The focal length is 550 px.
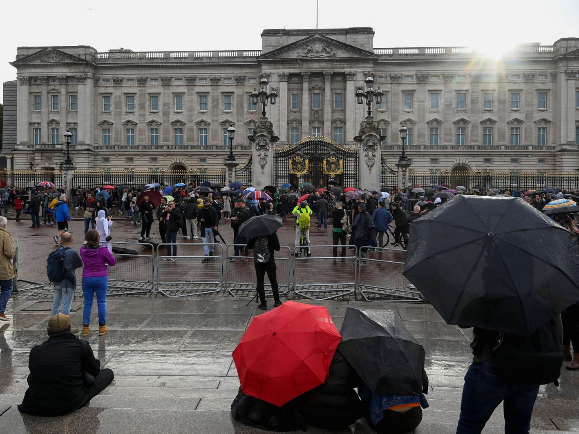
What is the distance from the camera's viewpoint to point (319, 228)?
914 inches

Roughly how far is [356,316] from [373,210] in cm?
1565

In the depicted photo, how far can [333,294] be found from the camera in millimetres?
11079

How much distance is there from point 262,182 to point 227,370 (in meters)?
25.5

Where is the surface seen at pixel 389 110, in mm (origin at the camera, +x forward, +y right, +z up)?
(61319, 11169, 11995)

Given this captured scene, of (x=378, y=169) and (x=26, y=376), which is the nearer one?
(x=26, y=376)

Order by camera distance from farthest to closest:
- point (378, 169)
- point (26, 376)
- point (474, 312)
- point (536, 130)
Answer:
point (536, 130)
point (378, 169)
point (26, 376)
point (474, 312)

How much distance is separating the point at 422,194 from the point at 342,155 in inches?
219

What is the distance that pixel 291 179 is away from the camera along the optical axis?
1315 inches

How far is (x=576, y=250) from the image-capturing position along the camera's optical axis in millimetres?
4055

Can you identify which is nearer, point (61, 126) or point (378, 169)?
point (378, 169)

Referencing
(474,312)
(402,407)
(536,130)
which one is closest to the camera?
(474,312)

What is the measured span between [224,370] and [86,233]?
3.26m

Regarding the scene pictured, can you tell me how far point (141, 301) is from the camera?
1054 cm

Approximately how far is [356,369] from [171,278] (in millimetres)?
7365

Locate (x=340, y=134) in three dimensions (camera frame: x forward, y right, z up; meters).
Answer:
(61.10, 5.75, 9.27)

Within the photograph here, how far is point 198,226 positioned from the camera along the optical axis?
23.5 metres

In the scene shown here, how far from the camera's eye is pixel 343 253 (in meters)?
13.4

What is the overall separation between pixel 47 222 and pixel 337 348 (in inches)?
990

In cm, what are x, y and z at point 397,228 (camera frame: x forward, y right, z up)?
(1678, 332, -34)

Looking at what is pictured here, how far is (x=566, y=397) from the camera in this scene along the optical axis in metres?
5.93

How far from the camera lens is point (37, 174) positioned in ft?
151
